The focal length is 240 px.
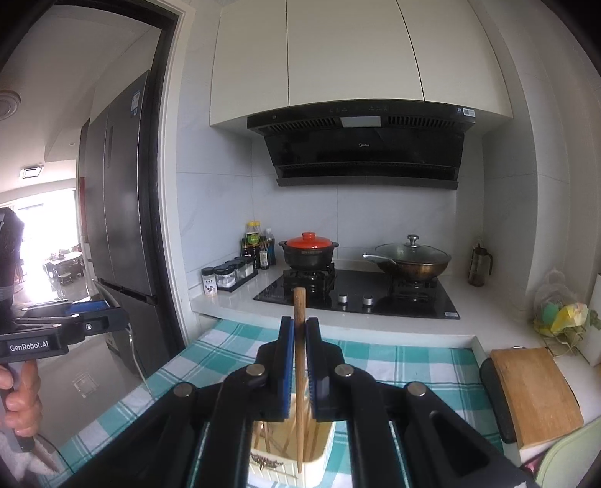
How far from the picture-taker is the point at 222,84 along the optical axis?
85.1 cm

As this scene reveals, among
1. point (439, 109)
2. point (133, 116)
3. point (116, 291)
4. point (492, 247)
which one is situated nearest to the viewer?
point (439, 109)

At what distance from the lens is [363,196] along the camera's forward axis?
1.138 meters

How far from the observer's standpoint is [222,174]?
1.042 metres

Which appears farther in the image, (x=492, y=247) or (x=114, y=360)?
(x=114, y=360)

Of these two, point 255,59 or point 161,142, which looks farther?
point 255,59

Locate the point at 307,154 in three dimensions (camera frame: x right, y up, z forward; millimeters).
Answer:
(34, 408, 1024)

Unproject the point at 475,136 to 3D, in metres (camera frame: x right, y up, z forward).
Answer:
(0.888, 0.570, 0.865)

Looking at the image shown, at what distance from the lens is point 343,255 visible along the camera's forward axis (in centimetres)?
122.4

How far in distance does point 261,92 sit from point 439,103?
0.680 meters

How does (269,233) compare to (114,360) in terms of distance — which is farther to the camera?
(114,360)

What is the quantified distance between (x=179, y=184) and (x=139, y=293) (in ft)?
1.926

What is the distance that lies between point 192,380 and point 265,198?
1.021 meters

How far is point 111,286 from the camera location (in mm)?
1059

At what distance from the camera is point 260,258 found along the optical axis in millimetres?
1234

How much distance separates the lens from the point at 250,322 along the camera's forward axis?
0.767 metres

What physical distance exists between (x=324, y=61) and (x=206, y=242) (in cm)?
89.5

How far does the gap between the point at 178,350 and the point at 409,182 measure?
128.7 cm

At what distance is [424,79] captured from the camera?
60.2cm

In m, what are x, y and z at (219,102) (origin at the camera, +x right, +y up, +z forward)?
(-0.356, 0.638, 0.872)

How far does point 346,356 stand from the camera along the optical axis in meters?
0.597

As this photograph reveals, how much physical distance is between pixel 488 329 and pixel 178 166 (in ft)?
3.979

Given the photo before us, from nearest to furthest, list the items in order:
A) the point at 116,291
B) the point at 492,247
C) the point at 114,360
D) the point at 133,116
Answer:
the point at 133,116
the point at 492,247
the point at 116,291
the point at 114,360
